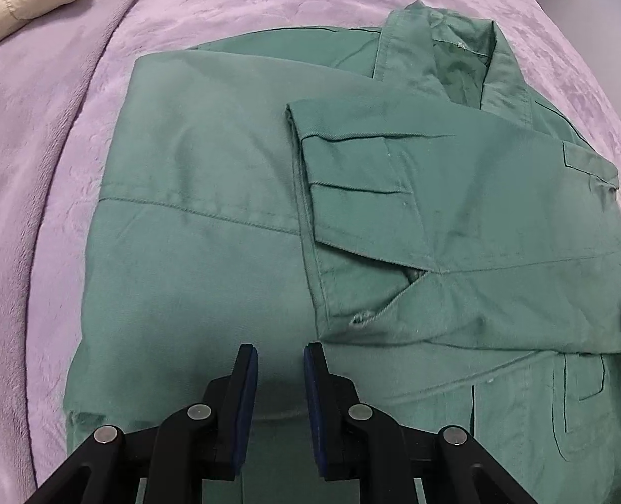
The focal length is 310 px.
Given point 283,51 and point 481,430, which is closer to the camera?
point 481,430

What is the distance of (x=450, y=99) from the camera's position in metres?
0.207

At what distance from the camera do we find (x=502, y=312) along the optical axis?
0.519ft

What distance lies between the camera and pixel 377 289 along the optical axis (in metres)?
0.149

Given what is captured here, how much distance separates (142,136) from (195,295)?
92 millimetres

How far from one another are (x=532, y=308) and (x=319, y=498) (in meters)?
0.172

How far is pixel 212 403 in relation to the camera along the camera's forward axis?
80 millimetres

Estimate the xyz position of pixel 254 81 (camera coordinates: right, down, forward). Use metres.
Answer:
(-0.031, -0.103, 0.163)

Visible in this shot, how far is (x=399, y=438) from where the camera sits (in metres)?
0.065

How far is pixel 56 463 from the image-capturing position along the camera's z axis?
9.4cm

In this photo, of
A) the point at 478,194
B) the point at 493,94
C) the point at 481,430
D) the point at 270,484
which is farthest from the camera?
the point at 493,94

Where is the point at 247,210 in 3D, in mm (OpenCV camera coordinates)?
(-30, -20, 143)

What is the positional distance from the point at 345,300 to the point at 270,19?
8.57 inches

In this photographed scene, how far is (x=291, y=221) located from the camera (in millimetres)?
147

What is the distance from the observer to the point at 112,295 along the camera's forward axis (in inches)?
4.51

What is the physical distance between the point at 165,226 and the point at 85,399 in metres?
0.088

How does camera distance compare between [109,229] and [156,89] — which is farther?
[156,89]

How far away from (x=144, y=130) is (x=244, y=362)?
13.1cm

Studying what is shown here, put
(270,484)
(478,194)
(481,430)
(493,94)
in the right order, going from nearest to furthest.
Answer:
(270,484), (481,430), (478,194), (493,94)

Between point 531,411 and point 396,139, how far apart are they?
0.636 ft

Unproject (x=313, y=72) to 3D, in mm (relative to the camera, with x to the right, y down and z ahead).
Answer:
(4, -114, 172)

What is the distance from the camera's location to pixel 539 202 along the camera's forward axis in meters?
0.192

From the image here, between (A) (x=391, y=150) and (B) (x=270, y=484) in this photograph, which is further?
(A) (x=391, y=150)
